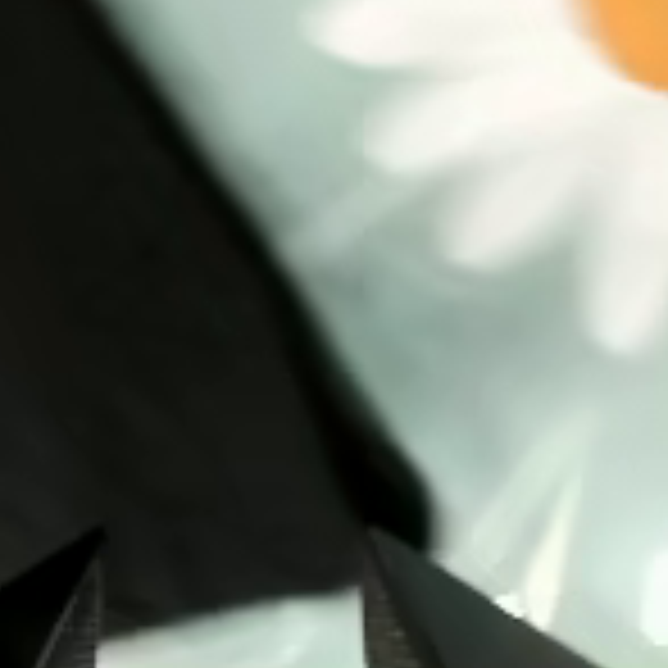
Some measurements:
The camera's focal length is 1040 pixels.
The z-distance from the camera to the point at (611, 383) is 18.4 cm.
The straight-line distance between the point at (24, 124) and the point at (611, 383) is 13.4 cm.
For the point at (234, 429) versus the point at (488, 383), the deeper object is the point at (234, 429).
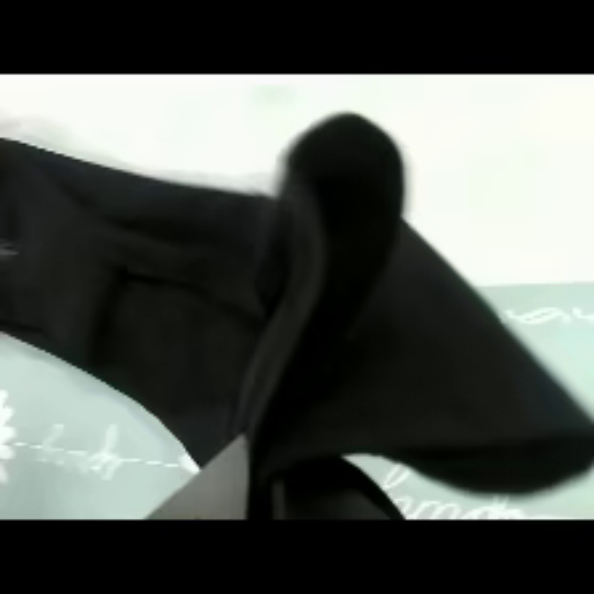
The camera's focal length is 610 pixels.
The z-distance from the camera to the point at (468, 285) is 36.9 cm.
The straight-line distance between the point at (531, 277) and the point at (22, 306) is 36.3 cm.
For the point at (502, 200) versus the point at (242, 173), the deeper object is the point at (242, 173).
